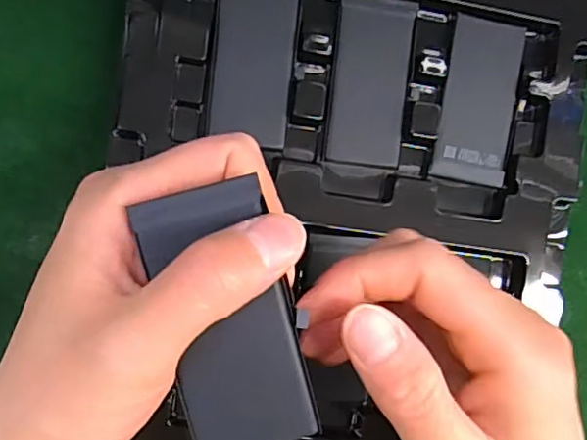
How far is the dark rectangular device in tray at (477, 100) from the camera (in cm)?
27.8
